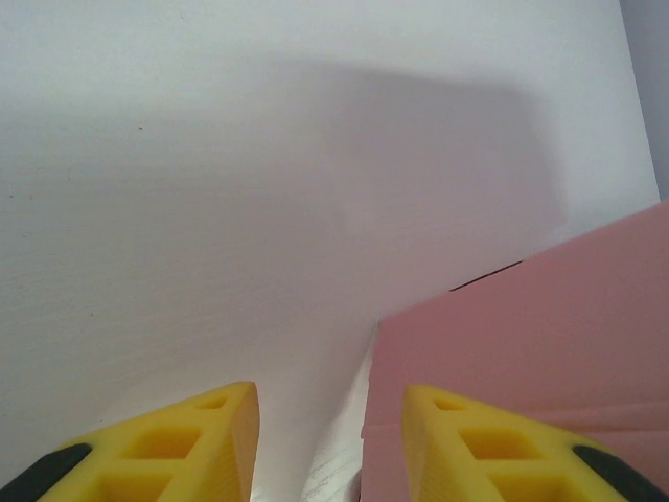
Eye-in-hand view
Quick sanity check: the surface at (416, 128) more than 0.15 meters out from the camera? -> yes
Compared with the surface at (177, 32), is the surface at (128, 375) farther from the camera? -> no
Which is farther out, the surface at (458, 113) or the surface at (158, 338)? Use a full sentence. -> Of the surface at (458, 113) and the surface at (158, 338), the more remote from the camera is the surface at (458, 113).
i need the depth for the surface at (153, 320)
Use a full sentence. -> The distance from the camera to the surface at (153, 320) is 0.109 meters.
The surface at (453, 286) — depth? Use a full sentence. -> The distance between the lens and the surface at (453, 286) is 0.208 meters.
In three-dimensional space, how far apart are the surface at (177, 32) and the surface at (153, 320)? Use a full sentence. -> The distance of the surface at (177, 32) from the surface at (153, 320) is about 0.087 meters.
How far apart, point to point, are the surface at (416, 128) and the surface at (453, 286)? Use a full sentence. -> The surface at (416, 128) and the surface at (453, 286) are 0.081 meters apart.
